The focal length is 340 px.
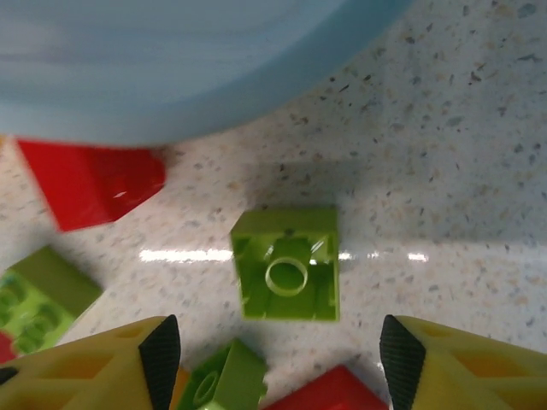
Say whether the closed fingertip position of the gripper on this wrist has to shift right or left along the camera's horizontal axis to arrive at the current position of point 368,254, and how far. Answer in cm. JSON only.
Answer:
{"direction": "right", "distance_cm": 3.2}

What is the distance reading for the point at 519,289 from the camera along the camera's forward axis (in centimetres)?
11.5

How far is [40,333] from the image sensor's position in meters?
0.132

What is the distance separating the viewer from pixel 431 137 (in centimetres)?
10.1

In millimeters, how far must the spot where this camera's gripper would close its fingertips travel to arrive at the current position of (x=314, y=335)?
49

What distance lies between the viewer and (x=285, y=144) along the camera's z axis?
0.359 ft

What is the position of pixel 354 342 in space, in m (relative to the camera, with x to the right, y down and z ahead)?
(0.032, 0.054, 0.135)

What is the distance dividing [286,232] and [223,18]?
6.4 cm

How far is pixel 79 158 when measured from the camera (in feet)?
0.289

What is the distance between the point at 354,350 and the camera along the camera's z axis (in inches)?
5.37

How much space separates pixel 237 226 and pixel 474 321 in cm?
9.5

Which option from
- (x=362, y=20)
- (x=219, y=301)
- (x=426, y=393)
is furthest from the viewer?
(x=219, y=301)

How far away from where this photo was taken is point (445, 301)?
4.78 inches

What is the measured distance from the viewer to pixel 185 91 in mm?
104

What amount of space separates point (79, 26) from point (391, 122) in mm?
103

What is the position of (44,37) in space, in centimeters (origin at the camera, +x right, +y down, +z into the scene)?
(-7.5, -5.6, 10.8)

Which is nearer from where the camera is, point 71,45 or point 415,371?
point 415,371

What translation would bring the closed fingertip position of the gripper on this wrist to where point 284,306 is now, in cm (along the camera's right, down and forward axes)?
(0.2, -0.3, 1.6)

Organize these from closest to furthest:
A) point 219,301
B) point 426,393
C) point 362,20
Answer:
point 426,393, point 362,20, point 219,301

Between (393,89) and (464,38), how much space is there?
0.022 m

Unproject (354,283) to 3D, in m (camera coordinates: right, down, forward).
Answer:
(0.030, 0.028, 0.125)

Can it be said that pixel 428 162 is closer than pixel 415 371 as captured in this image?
No

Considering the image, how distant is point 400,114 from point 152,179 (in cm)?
8.0

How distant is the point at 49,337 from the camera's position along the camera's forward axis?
0.435ft

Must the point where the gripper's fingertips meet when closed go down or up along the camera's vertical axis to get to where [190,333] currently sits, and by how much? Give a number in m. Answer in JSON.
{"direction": "down", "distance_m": 0.021}

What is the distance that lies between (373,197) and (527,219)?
49 millimetres
